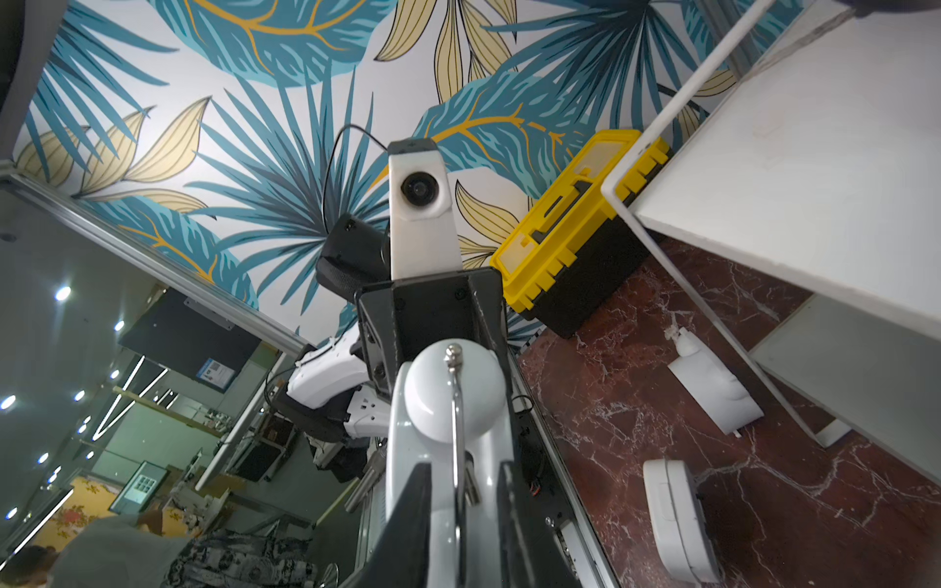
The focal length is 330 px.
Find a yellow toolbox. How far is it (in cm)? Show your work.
Location: (570, 254)
Opposite edges: (545, 194), (634, 269)
Apparent size = √((634 − 545)² + (269 − 194)²) = 116 px
Physical size ≈ 21.6 cm
Distance = focal length × physical size ÷ apparent size = 330 × 21.6 ÷ 116 = 61.4 cm
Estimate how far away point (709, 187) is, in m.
0.161
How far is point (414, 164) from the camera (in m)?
0.183
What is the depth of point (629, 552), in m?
0.395
